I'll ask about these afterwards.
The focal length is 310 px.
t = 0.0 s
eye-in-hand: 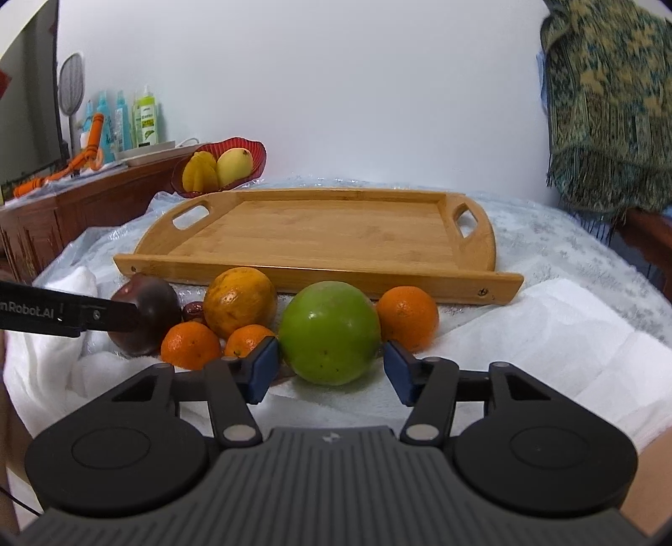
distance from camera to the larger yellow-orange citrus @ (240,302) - 19 cm
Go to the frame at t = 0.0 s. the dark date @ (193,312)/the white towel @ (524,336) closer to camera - The white towel
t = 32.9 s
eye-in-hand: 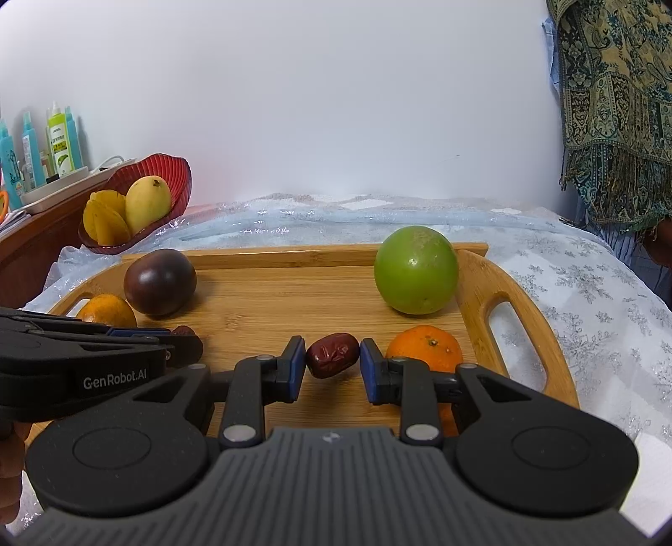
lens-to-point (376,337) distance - 20 cm
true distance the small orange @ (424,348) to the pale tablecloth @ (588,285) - 24 cm
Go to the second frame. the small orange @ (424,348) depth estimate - 14 cm
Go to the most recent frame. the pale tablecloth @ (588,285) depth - 24 cm
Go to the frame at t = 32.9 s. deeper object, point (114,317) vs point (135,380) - Point (114,317)
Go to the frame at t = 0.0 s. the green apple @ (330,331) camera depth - 15 cm
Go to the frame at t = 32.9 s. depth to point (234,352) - 19 cm
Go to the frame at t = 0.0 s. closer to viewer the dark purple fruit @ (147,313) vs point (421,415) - Point (421,415)
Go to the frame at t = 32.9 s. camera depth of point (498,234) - 35 cm
